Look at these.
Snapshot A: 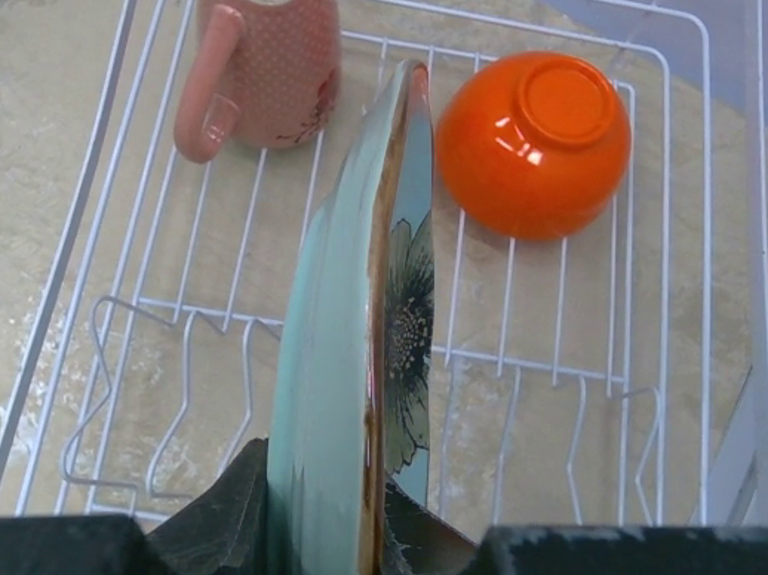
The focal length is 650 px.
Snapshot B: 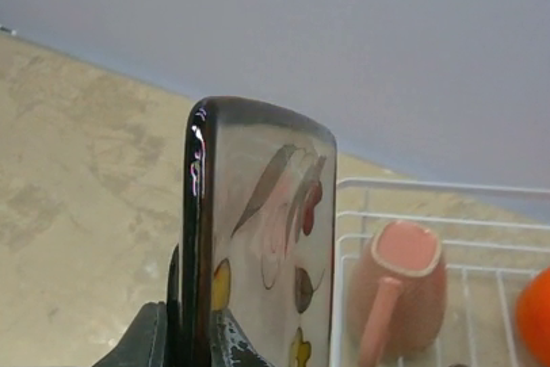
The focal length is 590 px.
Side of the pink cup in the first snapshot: left.
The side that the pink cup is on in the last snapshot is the right.
